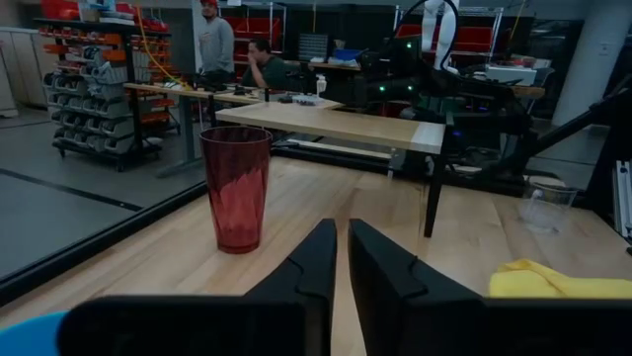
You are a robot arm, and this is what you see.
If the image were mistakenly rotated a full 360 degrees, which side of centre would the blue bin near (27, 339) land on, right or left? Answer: left
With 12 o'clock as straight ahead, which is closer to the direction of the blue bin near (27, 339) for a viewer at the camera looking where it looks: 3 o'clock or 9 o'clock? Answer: 9 o'clock
